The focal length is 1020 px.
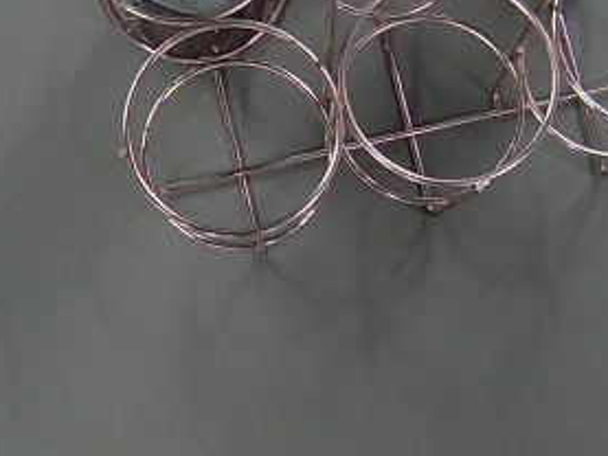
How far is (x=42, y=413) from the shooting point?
49.0cm

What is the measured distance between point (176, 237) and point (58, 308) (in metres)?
0.067

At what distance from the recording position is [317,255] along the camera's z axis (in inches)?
19.81

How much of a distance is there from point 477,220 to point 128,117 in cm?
17.8

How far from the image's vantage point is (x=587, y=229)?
51.0 centimetres

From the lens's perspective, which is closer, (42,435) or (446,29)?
(42,435)

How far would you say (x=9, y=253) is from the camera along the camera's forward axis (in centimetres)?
49.8

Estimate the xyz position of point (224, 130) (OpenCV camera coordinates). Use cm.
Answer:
(-4.0, -4.9, 50.9)

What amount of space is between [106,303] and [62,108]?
100 millimetres

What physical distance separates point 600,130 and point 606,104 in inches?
0.55

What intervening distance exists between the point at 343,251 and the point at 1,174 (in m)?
0.174

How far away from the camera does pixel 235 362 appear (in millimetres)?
496

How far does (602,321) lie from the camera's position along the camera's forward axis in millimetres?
505

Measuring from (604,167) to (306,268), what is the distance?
0.156 metres

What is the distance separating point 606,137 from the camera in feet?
1.693

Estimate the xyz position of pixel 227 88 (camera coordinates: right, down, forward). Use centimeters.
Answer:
(-3.9, -7.0, 51.2)

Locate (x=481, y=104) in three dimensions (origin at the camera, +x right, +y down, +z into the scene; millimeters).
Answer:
(89, -62, 516)

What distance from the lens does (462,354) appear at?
19.71 inches

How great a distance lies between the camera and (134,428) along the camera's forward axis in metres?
0.491
